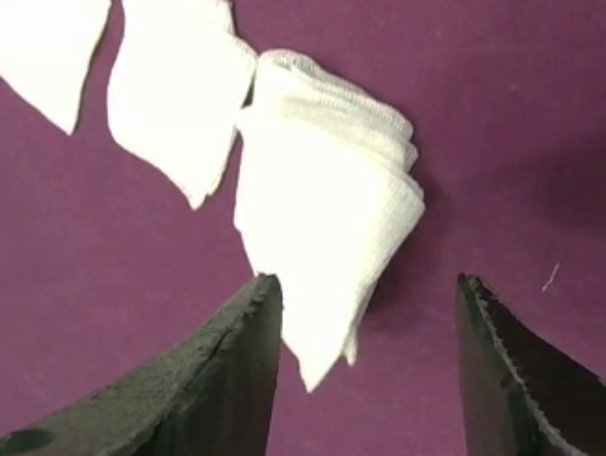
Which is at a greater distance from the camera, the point at [298, 142] or the point at [268, 406]? Return JSON.
Answer:
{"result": "point at [298, 142]"}
Depth reading at the point at [404, 339]? Answer in centimetres. Return JSON.
Answer:
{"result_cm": 20.7}
Distance, the point at [404, 339] to the point at [264, 23]? Answer in centimetres. Return JSON.
Answer:
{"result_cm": 9.5}
